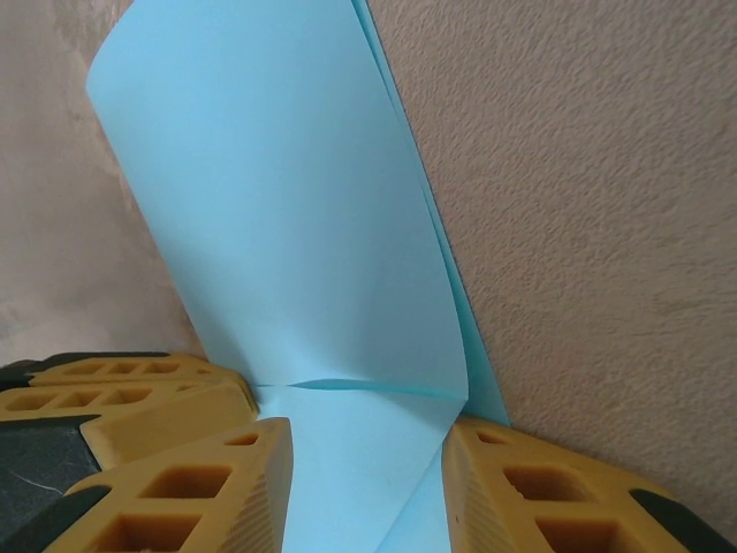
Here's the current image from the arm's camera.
camera proximity the surface at (143, 244) vs the surface at (426, 202): The surface at (426, 202)
more distant of the surface at (252, 461) / the surface at (234, 288): The surface at (234, 288)
measured distance the surface at (586, 163) to the surface at (252, 461): 2.6in
which farther the surface at (273, 491) or the surface at (377, 482): The surface at (377, 482)
